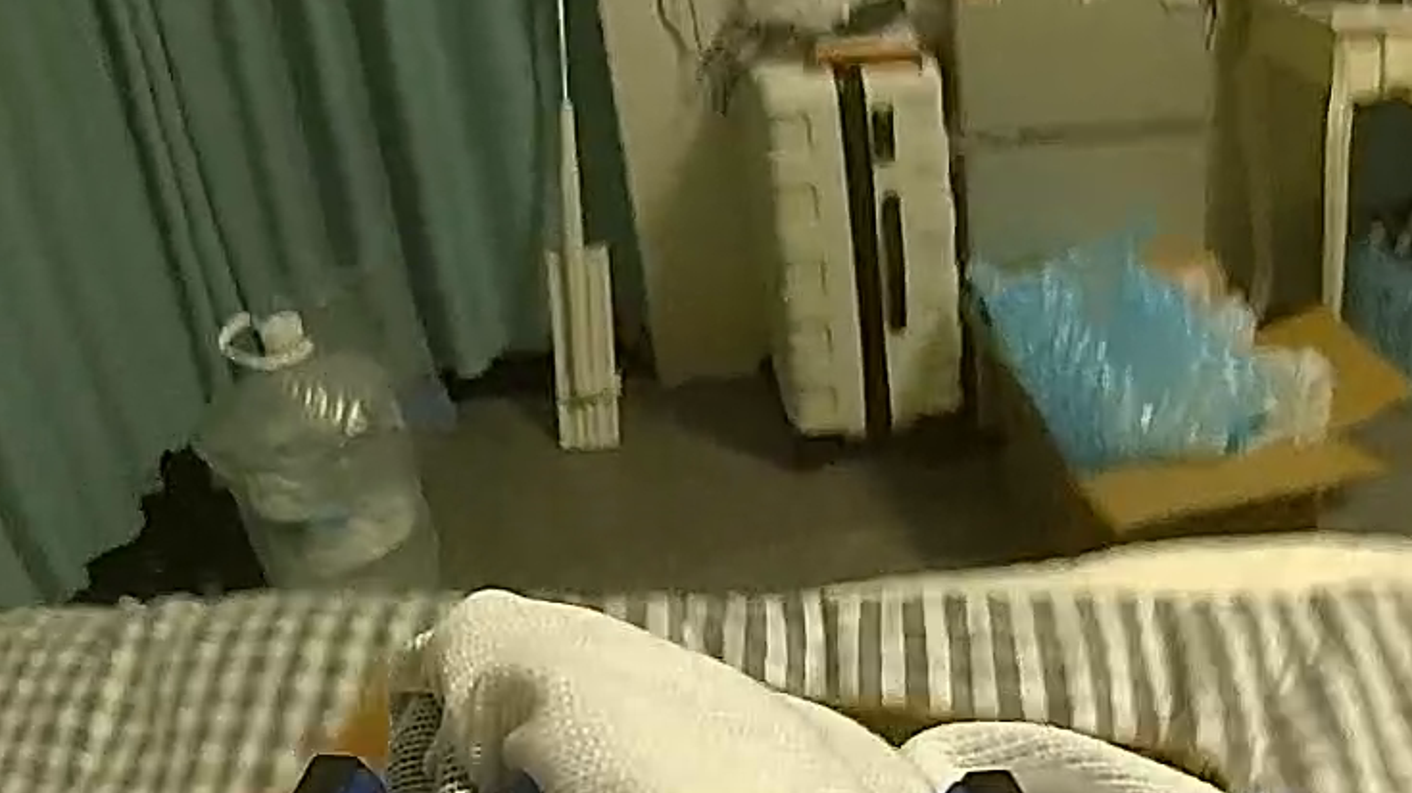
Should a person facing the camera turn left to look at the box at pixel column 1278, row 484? yes
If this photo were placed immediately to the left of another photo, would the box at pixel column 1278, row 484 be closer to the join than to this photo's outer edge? yes
